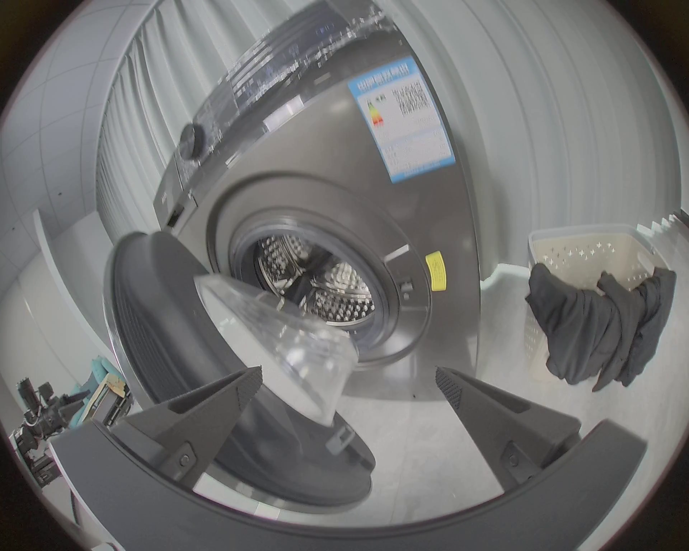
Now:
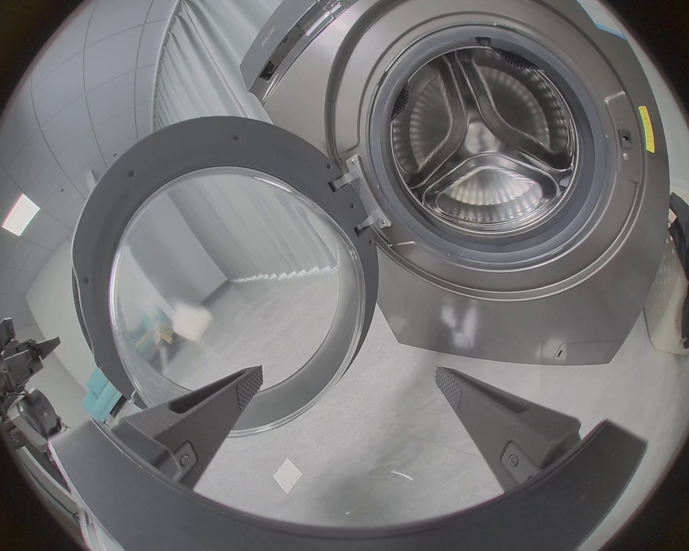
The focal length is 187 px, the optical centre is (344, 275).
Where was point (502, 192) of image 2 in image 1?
hidden
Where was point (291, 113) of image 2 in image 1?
[193, 253]
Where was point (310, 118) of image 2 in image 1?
[204, 262]
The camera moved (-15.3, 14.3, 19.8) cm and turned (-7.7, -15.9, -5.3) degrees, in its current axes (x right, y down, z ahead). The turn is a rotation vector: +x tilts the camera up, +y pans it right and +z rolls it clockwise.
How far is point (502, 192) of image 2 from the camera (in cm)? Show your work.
In image 1: hidden, so can't triangulate
Depth ~ 35.1 cm
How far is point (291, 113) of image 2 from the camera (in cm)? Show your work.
In image 1: (193, 253)
Lens distortion: too large to triangulate
Depth ~ 25.3 cm
